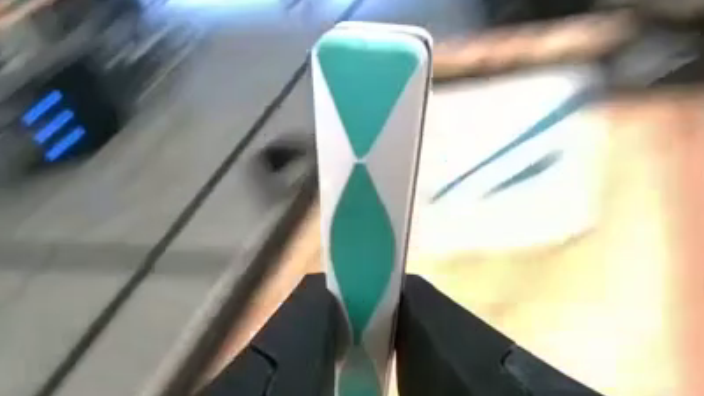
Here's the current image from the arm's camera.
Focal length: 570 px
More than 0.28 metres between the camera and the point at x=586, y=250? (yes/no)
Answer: yes
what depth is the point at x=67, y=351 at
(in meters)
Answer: 1.824
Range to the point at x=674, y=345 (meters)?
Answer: 0.358
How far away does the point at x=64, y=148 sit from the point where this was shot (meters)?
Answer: 3.082
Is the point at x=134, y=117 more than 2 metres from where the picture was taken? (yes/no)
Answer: yes
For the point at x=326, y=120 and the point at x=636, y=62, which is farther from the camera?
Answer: point at x=636, y=62
